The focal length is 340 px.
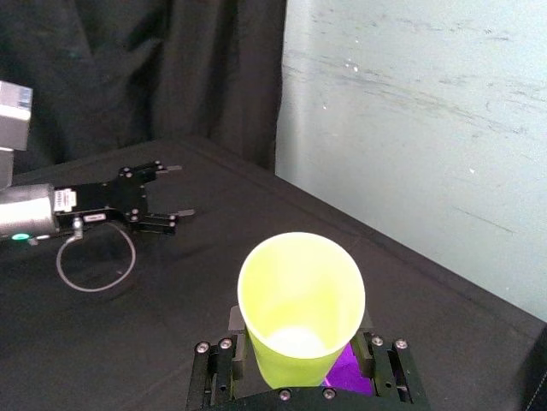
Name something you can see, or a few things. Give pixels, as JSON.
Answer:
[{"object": "yellow-green cup", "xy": [301, 308]}]

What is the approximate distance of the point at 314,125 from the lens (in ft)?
3.163

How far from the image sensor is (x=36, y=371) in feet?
1.128

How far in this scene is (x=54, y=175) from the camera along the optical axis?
0.696 m

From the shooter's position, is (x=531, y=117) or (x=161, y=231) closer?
(x=161, y=231)

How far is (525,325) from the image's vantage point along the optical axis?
0.406 m

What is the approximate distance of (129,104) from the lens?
0.786 metres

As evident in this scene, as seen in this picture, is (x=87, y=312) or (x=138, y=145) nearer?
(x=87, y=312)

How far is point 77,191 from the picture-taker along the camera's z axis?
1.266ft

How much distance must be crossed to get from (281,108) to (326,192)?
29.8 centimetres

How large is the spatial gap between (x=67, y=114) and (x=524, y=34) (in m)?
0.884

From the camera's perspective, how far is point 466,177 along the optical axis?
26.75 inches

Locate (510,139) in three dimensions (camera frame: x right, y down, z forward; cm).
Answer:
(41.8, -12.8, 59.6)

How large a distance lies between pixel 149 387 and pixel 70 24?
2.262 feet

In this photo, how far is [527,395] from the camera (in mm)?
336

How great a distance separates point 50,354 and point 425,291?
17.89 inches

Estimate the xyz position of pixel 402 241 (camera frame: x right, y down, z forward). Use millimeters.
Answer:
(322, 77, 859)

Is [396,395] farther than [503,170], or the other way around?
[503,170]
